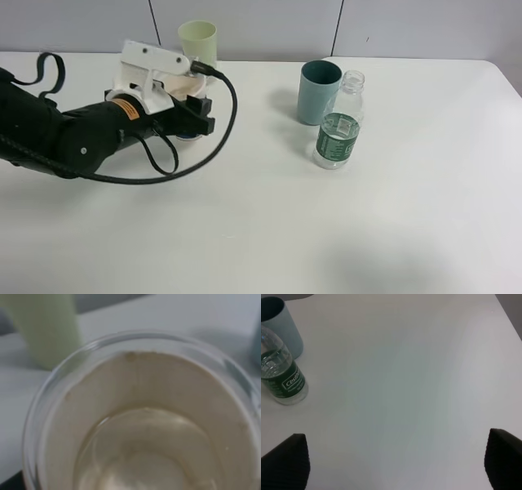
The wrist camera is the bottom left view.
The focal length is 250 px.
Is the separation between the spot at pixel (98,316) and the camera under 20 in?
yes
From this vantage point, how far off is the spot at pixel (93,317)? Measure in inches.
The spot at pixel (93,317) is at a depth of 7.9 in.
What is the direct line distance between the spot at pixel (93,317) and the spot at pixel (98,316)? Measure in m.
Straight-line distance, the spot at pixel (93,317) to the spot at pixel (98,316): 0.004 m.
